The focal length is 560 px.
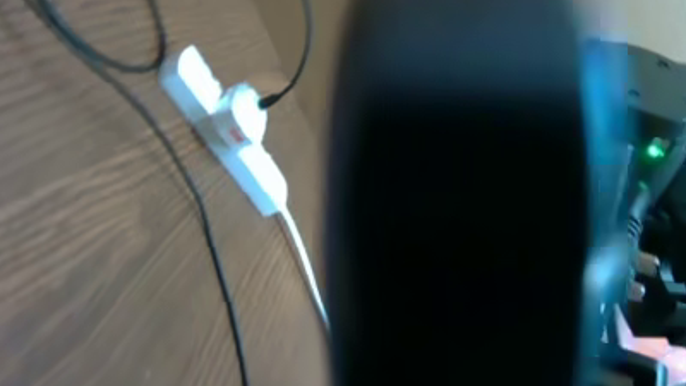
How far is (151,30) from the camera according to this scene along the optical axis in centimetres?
56.7

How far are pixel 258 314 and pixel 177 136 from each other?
0.625 feet

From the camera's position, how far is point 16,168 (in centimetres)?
35.7

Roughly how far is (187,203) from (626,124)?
41.2cm

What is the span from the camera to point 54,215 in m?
0.372

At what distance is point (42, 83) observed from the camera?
0.401 m

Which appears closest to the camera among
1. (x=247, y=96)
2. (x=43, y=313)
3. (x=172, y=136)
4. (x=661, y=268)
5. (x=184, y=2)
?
(x=661, y=268)

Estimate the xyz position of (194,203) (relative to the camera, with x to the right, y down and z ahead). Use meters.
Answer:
(-0.134, 0.009, 0.533)

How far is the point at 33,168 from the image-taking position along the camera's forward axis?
36.8 centimetres

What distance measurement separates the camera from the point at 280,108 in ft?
2.790

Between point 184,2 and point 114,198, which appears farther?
point 184,2

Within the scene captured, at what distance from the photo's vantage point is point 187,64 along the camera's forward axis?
1.827 feet

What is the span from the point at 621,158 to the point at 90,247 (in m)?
0.336

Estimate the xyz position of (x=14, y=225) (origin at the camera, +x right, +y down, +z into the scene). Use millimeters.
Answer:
(-186, 18, 342)

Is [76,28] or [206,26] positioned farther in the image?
[206,26]

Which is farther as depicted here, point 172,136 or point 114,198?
point 172,136

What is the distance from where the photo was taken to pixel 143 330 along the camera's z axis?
41.1 centimetres

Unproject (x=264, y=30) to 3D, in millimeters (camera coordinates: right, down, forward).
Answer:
(-124, -265, 917)

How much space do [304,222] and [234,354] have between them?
0.293 m

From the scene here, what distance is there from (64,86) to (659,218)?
39.5 centimetres

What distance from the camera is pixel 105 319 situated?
1.253 ft

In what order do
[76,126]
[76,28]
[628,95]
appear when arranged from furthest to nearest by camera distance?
[76,28], [76,126], [628,95]

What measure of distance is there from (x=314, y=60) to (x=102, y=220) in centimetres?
59.0
